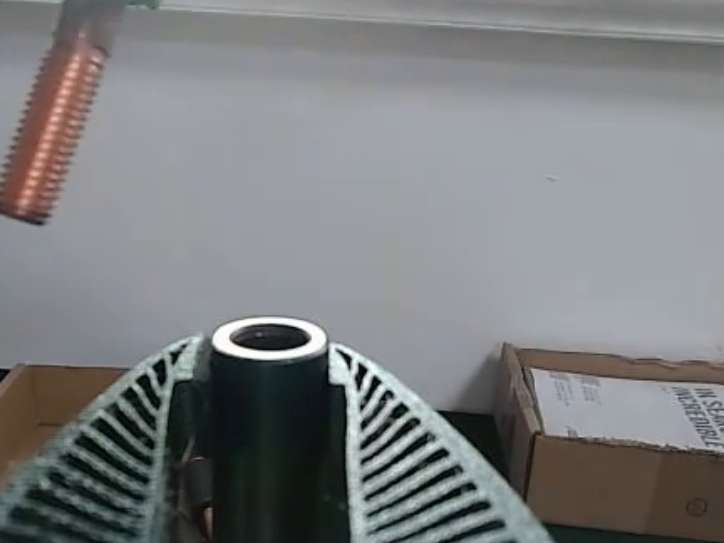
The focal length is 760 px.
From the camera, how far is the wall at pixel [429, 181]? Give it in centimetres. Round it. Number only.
46
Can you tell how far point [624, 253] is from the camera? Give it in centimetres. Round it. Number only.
46
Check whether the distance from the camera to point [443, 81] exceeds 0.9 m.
no
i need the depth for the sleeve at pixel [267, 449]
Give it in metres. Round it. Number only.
0.12
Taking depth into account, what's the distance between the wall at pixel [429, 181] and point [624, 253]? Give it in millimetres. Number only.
120
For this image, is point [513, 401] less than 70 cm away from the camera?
yes
